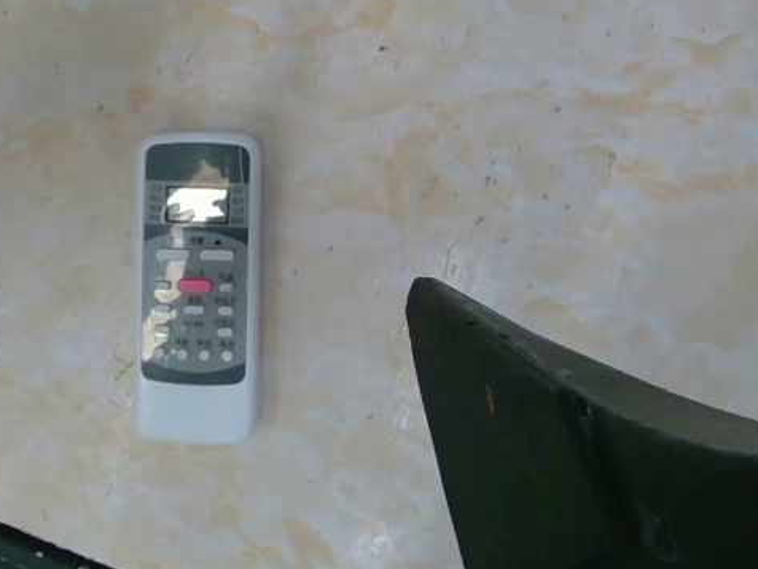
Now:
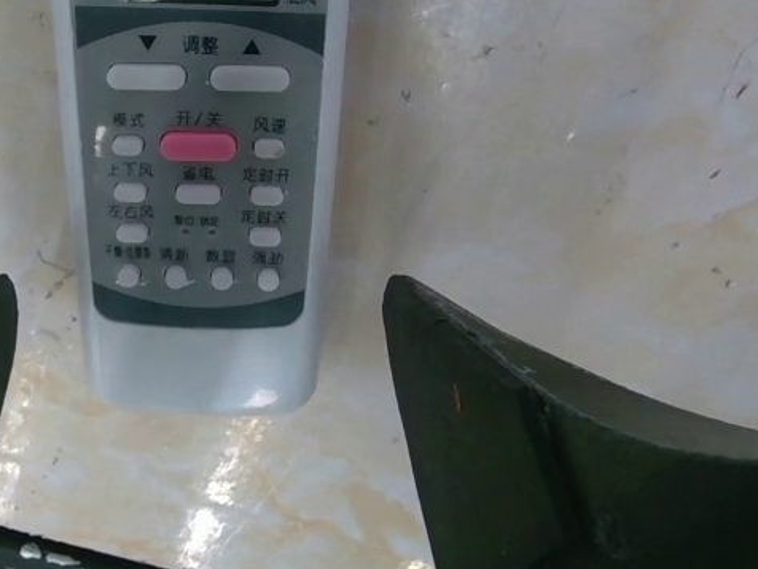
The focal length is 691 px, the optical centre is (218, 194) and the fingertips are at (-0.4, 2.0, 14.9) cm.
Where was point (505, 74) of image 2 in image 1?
[340, 260]
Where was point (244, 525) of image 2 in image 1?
[222, 551]
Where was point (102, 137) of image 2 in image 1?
[151, 283]
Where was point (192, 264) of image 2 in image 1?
[190, 347]
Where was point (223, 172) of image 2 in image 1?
[205, 299]
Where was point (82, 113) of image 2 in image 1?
[143, 271]
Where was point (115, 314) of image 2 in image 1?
[150, 376]
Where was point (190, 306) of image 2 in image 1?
[188, 371]
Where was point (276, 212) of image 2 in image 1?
[229, 319]
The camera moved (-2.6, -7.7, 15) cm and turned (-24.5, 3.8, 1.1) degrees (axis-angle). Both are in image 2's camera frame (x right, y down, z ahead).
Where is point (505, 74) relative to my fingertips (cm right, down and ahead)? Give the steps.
Match in image 1: (340, 260)
Lens distortion: small
Corrected for the turn = (340, 260) rotated by (24.5, -3.8, -1.1) degrees = (296, -46)
Disparity in x = 296 - 505 = -209 px
Pixels from centre = 296 - 218 = 78 px
Depth = (focal length * move right - pixels from centre * move ahead) / disparity = (691 * (-2.6) - 78 * 15) / (-209) = (-1796.6 - 1170) / (-209) = -2966.6 / (-209) = 14.2 cm
Right of the camera = (x - centre x) * depth / focal length = (505 - 218) * 14.2 / 691 = 5.9 cm
Down from the camera = (y - centre y) * depth / focal length = (74 - 194) * 14.2 / 691 = -2.5 cm
From the fingertips = (right, down, depth) - fingertips = (5.9, -2.5, 14.2) - (-0.4, 2.0, 14.9) = (6.3, -4.5, -0.7) cm
Between the fingers? no
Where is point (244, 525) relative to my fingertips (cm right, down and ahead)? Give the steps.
Match in image 1: (222, 551)
Lens distortion: small
Corrected for the turn = (222, 551) rotated by (24.5, -3.8, -1.1) degrees = (181, 229)
Disparity in y = 229 - 525 = -296 px
Pixels from centre = 229 - 194 = 35 px
Depth = (focal length * move down - pixels from centre * move ahead) / disparity = (691 * (-7.7) - 35 * 15) / (-296) = (-5320.7 - 525) / (-296) = -5845.7 / (-296) = 19.7 cm
Right of the camera = (x - centre x) * depth / focal length = (244 - 218) * 19.7 / 691 = 0.7 cm
Down from the camera = (y - centre y) * depth / focal length = (525 - 194) * 19.7 / 691 = 9.4 cm
From the fingertips = (right, down, depth) - fingertips = (0.7, 9.4, 19.7) - (-0.4, 2.0, 14.9) = (1.1, 7.4, 4.8) cm
Between the fingers? no
